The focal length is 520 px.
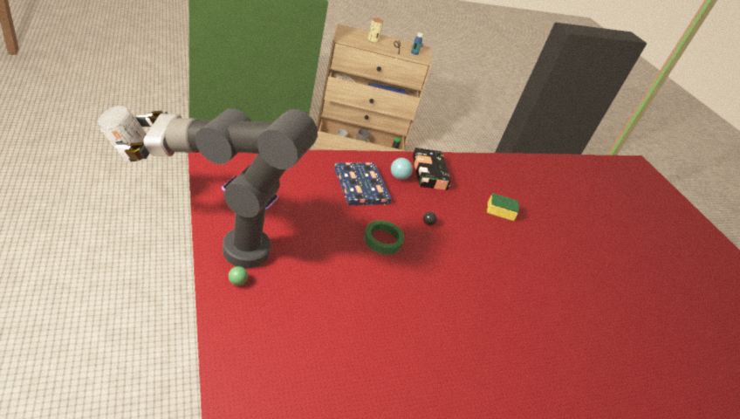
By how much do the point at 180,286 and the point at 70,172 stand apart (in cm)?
92.0

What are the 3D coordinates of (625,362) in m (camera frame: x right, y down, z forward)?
(0.621, 0.372, 1.272)

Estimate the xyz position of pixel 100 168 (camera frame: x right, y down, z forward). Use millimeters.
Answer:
(-1367, -206, 2655)

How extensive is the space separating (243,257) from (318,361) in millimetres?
300

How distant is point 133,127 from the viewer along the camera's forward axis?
3.760ft

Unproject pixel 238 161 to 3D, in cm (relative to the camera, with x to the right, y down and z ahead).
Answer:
(-38.1, -14.1, 151.9)

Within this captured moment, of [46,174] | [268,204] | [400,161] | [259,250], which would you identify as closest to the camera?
[259,250]

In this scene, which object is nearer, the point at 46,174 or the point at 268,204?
the point at 268,204

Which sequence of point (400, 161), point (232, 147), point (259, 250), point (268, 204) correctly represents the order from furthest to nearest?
point (400, 161), point (268, 204), point (259, 250), point (232, 147)

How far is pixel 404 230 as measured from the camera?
4.766 ft

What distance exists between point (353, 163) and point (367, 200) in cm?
16.5

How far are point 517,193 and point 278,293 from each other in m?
0.899

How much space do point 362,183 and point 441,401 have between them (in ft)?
2.212

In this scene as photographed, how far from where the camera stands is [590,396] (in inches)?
46.21

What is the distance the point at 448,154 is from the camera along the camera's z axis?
1.798m

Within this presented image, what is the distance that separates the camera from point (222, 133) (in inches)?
41.21

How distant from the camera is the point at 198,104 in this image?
276.4 centimetres

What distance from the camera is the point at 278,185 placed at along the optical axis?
1.162 meters

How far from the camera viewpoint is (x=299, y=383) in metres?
1.041

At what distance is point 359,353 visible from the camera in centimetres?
112.3

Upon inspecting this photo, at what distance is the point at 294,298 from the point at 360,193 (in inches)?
16.53

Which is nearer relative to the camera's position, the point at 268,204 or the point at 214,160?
the point at 214,160
